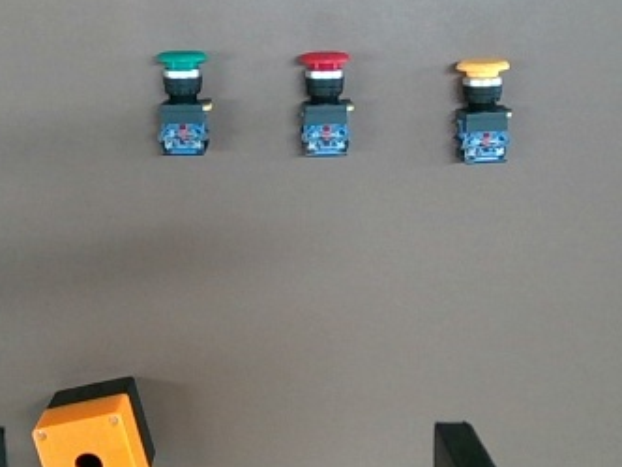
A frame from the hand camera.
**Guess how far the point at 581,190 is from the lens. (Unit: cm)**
About 59.7 cm from the camera.

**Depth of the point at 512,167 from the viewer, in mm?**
About 589 mm.

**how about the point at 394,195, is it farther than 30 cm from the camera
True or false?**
true

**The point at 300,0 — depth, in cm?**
Looks like 54.4 cm.

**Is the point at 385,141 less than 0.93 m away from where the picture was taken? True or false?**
true

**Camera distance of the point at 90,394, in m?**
It's 0.607 m away.

